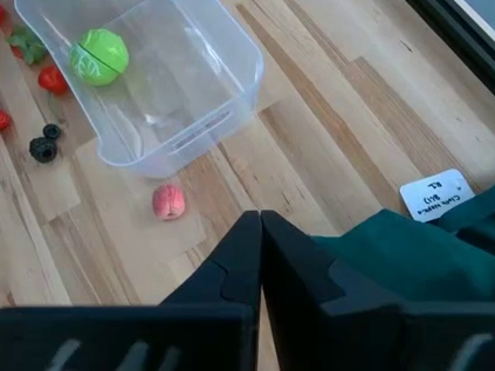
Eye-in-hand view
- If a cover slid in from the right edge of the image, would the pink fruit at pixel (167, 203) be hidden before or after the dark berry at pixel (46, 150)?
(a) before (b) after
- (a)
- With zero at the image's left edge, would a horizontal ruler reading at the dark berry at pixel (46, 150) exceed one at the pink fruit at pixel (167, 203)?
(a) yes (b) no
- (b)
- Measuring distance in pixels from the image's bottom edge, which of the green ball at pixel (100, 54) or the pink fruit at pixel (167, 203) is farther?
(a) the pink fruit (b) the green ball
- (b)
